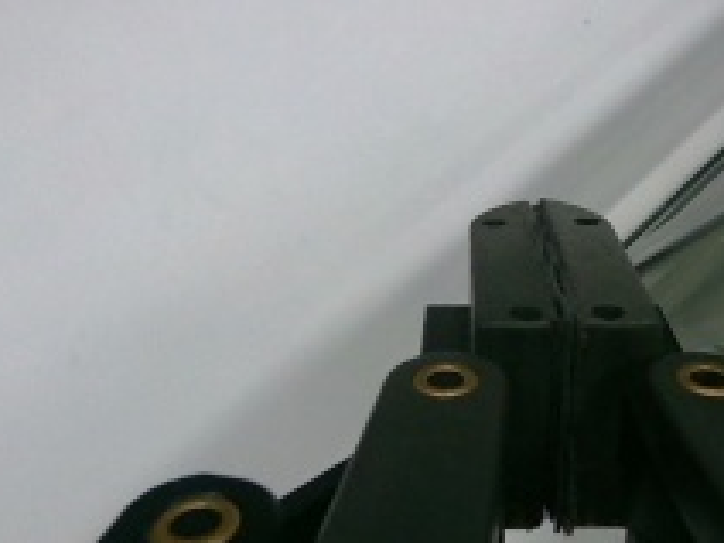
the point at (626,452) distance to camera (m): 0.08
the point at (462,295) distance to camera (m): 0.18
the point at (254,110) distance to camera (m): 0.21
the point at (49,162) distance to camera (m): 0.20
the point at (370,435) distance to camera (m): 0.07
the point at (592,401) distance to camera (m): 0.08
